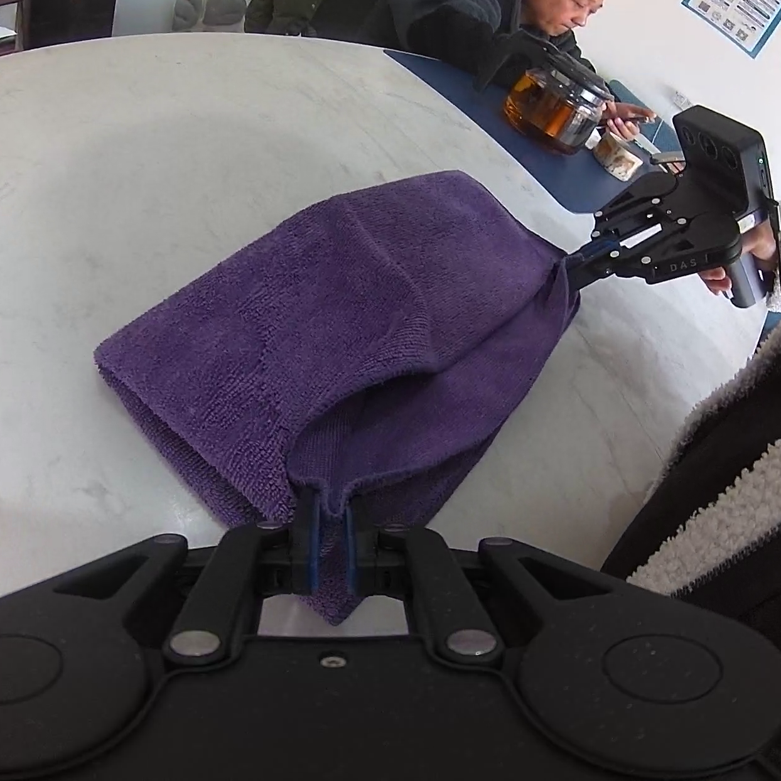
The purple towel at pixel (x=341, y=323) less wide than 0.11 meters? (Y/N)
N.
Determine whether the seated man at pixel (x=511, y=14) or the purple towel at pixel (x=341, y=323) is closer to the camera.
The purple towel, I think.
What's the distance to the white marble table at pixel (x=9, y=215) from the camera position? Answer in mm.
The camera is 215 millimeters from the white marble table at pixel (x=9, y=215).
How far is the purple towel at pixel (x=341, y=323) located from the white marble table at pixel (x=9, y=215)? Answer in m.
About 0.211 meters.
